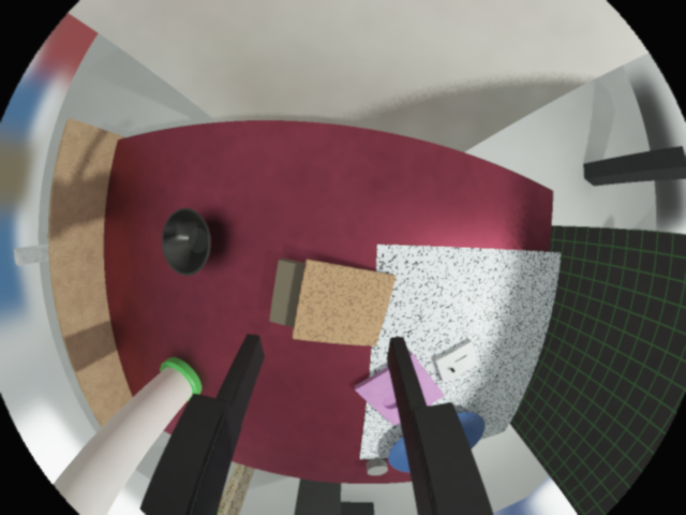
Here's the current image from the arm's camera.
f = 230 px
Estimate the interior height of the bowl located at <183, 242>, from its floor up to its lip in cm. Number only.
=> 3.3
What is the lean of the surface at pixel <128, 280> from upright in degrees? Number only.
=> 90
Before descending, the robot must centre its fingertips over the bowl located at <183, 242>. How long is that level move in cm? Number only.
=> 20.9
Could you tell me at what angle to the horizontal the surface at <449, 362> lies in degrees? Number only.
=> 1
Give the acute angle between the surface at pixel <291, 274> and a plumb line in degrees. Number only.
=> 90
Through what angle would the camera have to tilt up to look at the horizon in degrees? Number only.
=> 83
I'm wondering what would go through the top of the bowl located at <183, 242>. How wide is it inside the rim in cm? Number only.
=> 8.4
